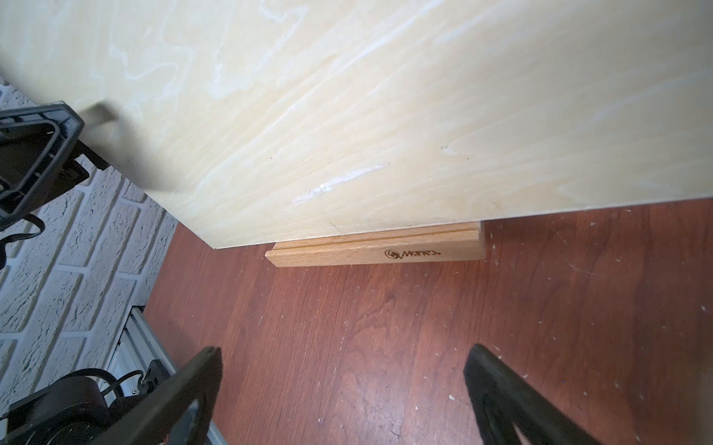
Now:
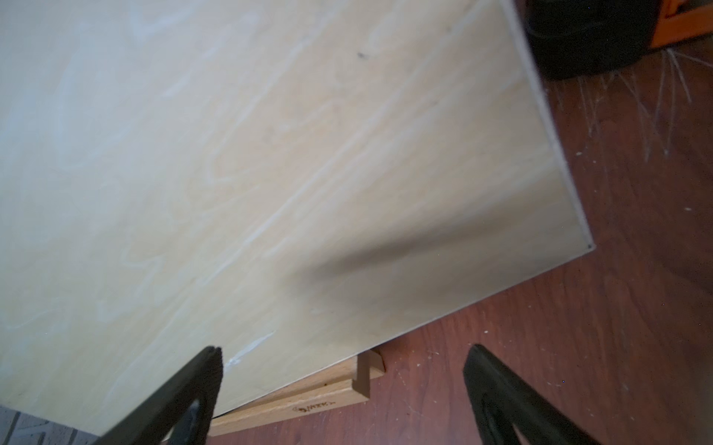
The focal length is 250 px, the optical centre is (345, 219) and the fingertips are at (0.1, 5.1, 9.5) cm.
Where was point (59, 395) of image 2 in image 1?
[159, 172]
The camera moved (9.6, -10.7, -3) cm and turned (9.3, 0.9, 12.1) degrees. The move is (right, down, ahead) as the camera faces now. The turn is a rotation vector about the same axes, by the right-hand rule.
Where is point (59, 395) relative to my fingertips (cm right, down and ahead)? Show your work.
In image 1: (159, 172)
Lens distortion: small, but non-square pixels can throw off triangulation
Depth by eye ~ 19.5 cm
Right of the camera ~ -22.3 cm
Down from the camera ~ 13.0 cm
Offset = (right, down, depth) - fingertips = (-22.3, 13.0, 19.5) - (0.1, 5.1, 9.5) = (-22.4, 7.9, 10.0) cm
Would the fingertips close on that exact spot? no
